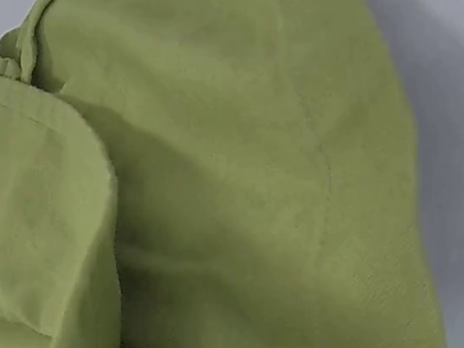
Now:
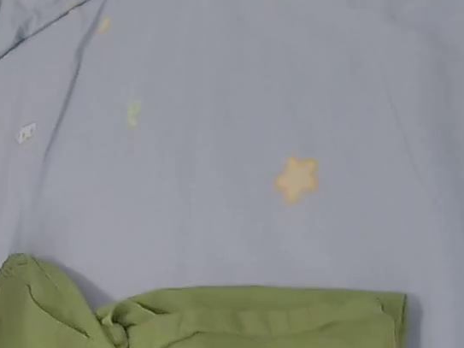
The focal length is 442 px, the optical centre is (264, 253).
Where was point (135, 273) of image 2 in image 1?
hidden
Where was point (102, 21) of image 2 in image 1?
out of view
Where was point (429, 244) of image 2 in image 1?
out of view
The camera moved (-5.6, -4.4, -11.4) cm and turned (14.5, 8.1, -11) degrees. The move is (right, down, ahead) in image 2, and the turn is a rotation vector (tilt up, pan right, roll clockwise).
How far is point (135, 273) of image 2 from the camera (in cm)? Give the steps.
Match in image 1: hidden, so can't triangulate
Estimated depth ~ 34.7 cm
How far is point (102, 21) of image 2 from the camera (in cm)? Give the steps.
Match in image 1: out of view, so can't triangulate
Estimated depth ~ 57.8 cm
